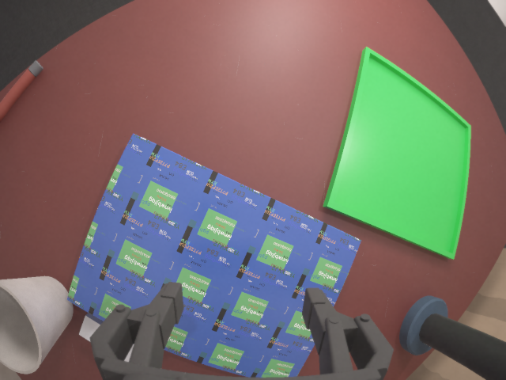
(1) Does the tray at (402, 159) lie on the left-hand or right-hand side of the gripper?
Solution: right
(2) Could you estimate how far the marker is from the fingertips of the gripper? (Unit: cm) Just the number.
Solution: 34.7
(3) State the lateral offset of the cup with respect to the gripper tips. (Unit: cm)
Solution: 17.2 left
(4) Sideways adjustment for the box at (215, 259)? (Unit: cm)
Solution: 2.7 left
